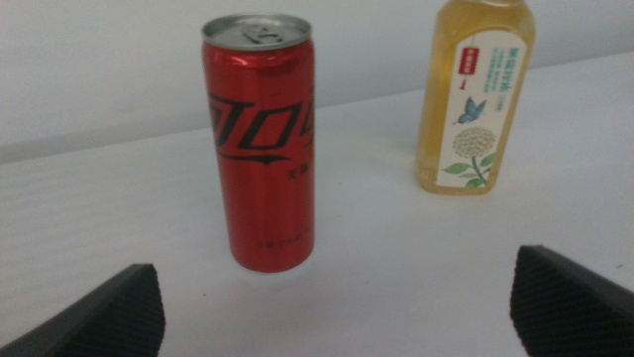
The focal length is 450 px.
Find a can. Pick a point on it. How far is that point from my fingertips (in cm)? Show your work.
Where the fingertips would meet: pixel (335, 288), depth ≈ 11.9 cm
Can: pixel (263, 148), depth ≈ 23.1 cm
Forward = object depth - fingertip depth = 23.1 - 11.9 = 11.2 cm
Right of the fingertips ≈ -3.4 cm
Down from the fingertips ≈ -4.5 cm
Straight-line distance = √(forward² + right² + down²) = √(11.2² + (-3.4)² + (-4.5)²) = 12.5 cm
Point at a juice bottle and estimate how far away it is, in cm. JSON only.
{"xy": [473, 99], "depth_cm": 30.2}
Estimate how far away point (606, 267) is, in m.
0.29
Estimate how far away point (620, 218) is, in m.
0.33
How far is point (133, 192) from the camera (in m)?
0.37
